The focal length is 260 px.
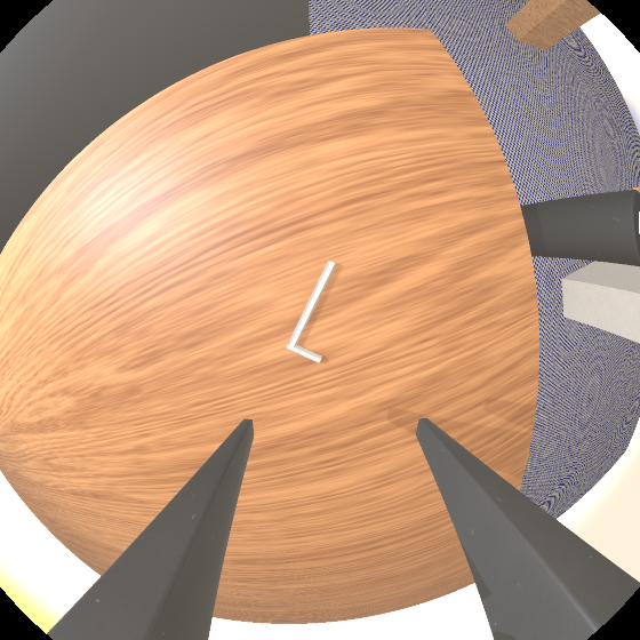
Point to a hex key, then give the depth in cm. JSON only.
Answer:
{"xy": [308, 313], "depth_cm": 13.5}

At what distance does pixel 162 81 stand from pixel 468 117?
57.1 centimetres

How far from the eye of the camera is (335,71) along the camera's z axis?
4.17 inches

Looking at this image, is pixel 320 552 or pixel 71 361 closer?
pixel 71 361

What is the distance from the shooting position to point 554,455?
4.780 ft

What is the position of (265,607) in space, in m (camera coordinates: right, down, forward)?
(-0.103, 0.544, 0.263)

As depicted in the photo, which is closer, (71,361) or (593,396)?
(71,361)

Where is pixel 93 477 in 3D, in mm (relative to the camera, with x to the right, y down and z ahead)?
(-257, 178, 174)

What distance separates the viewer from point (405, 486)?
174 millimetres

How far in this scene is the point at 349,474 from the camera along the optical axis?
16.7 cm

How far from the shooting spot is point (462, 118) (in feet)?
0.371

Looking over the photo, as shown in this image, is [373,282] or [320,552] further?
[320,552]

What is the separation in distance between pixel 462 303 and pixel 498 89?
70.59 inches

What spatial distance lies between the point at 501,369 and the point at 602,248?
0.236m

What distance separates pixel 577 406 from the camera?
4.391ft

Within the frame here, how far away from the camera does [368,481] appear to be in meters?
0.170

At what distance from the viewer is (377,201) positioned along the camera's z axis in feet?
0.416

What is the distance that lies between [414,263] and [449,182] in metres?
0.056
